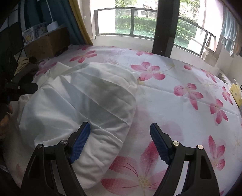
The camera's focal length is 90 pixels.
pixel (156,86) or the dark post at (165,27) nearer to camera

pixel (156,86)

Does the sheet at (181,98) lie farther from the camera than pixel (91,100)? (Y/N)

Y

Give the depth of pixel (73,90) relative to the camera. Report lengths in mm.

approx. 130 millimetres

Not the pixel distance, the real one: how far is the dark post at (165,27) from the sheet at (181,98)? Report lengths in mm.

approx. 327 millimetres

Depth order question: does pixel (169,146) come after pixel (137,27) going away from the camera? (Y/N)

N

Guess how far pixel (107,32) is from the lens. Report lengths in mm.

approx. 1565 millimetres

